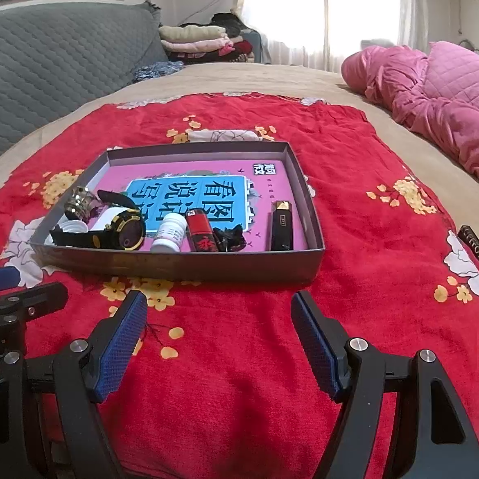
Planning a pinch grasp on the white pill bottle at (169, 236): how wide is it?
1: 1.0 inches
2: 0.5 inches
1
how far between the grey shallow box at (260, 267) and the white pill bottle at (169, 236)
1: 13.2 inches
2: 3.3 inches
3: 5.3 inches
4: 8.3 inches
2
